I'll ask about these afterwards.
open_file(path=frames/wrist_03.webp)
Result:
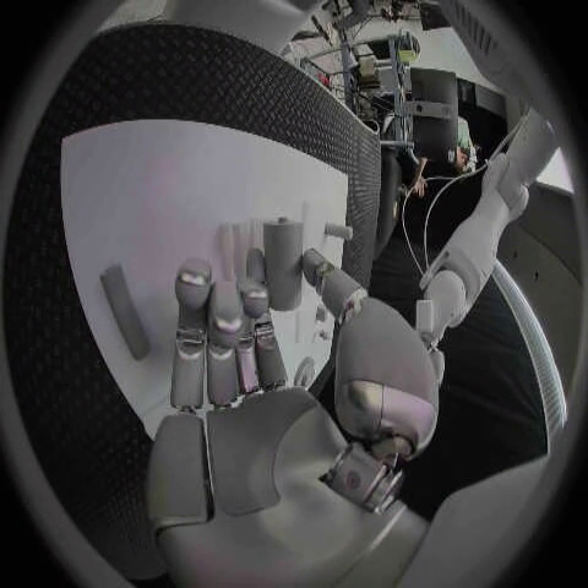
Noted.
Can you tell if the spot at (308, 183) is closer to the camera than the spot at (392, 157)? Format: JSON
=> {"estimate": true}
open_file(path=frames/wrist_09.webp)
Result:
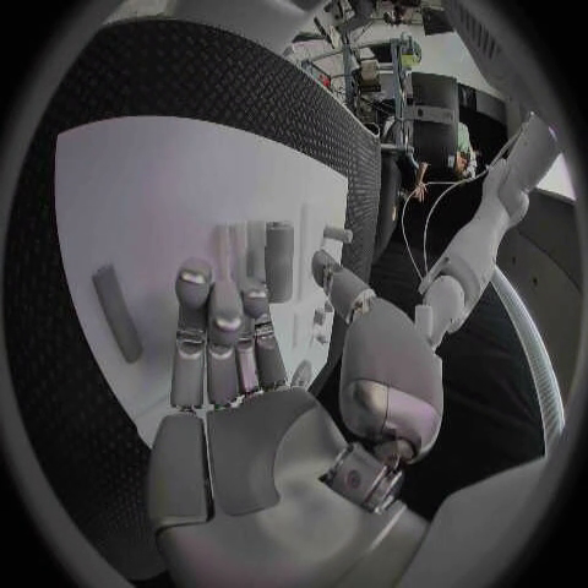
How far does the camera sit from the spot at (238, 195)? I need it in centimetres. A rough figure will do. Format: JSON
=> {"estimate_cm": 12}
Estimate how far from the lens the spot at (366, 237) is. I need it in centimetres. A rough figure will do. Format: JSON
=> {"estimate_cm": 50}
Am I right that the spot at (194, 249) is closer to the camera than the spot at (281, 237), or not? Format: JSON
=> {"estimate": true}
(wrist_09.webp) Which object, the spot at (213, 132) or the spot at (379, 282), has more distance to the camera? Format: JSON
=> {"estimate": "spot at (379, 282)"}
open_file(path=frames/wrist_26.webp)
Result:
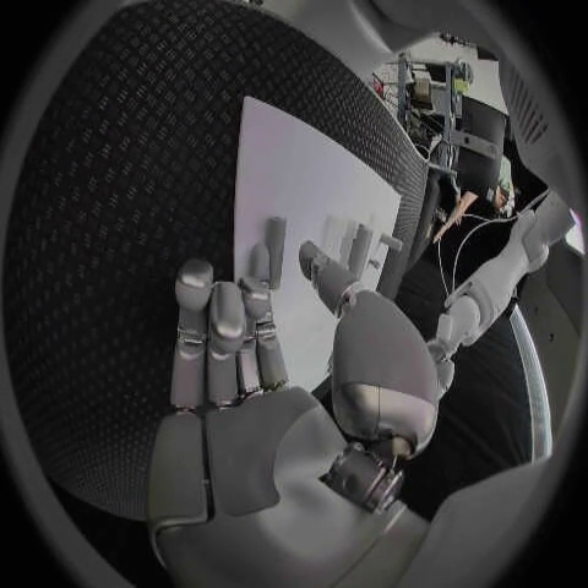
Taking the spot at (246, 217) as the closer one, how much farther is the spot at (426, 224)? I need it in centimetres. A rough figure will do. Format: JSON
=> {"estimate_cm": 97}
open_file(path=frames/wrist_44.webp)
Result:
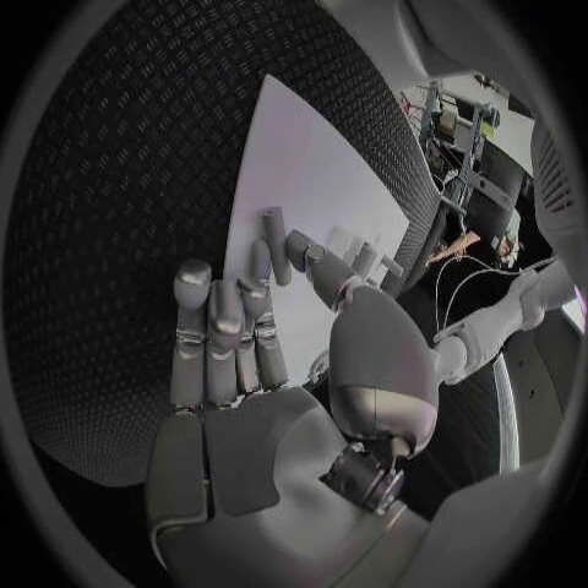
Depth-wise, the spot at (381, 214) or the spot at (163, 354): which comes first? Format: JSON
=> {"estimate": "spot at (163, 354)"}
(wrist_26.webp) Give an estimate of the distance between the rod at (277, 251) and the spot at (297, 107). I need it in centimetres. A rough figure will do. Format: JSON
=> {"estimate_cm": 10}
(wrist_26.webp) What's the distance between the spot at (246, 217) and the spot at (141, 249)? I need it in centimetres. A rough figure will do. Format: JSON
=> {"estimate_cm": 8}
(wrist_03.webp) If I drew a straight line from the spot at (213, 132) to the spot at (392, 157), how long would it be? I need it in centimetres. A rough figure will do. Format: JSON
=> {"estimate_cm": 147}
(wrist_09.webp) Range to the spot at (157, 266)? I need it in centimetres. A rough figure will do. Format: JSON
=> {"estimate_cm": 9}
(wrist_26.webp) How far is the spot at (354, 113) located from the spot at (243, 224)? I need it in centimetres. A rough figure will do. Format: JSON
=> {"estimate_cm": 17}
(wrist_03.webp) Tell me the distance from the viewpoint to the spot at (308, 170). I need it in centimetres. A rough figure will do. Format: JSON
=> {"estimate_cm": 19}
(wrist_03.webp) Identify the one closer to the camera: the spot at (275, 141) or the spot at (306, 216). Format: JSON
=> {"estimate": "spot at (275, 141)"}
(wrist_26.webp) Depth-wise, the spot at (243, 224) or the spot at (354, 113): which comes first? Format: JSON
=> {"estimate": "spot at (243, 224)"}
